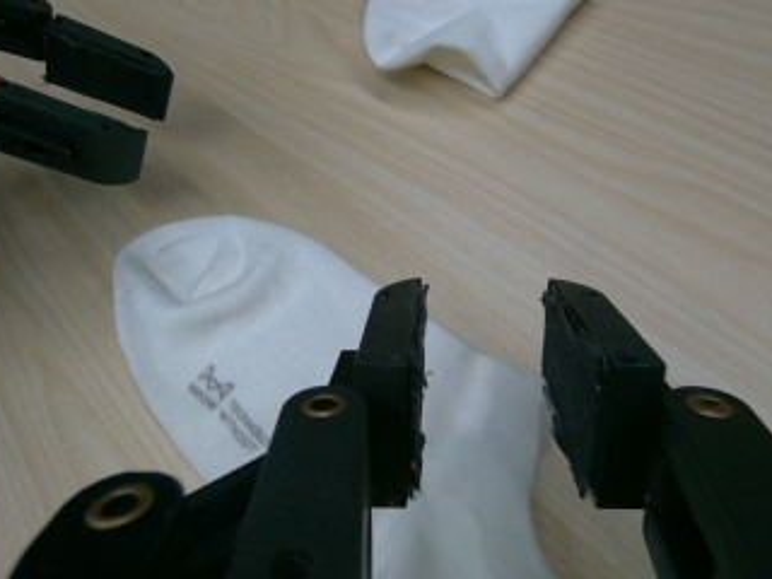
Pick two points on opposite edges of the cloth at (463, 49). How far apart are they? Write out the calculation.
Real size ≈ 7.3 cm
Endpoints: (367, 49), (541, 49)
Size in pixels = 541 - 367 = 174 px
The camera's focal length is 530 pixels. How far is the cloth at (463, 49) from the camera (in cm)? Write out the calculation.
Depth = focal length · real size / size in pixels = 530 · 7.3 / 174 = 22.2 cm
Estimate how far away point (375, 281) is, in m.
0.18
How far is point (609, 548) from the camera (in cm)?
13.2
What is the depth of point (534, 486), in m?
0.14
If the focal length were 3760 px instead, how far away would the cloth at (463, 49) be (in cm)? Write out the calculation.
Depth = focal length · real size / size in pixels = 3760 · 7.3 / 174 = 157.7 cm
